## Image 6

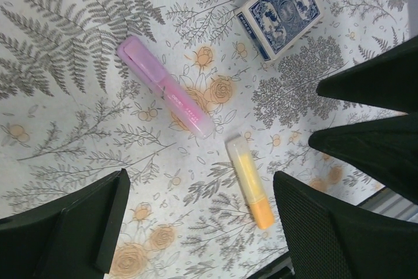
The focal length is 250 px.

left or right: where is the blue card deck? Right
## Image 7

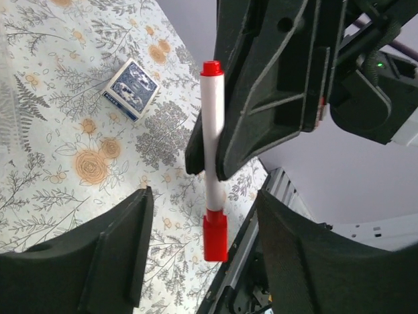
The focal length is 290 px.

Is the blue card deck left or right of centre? Left
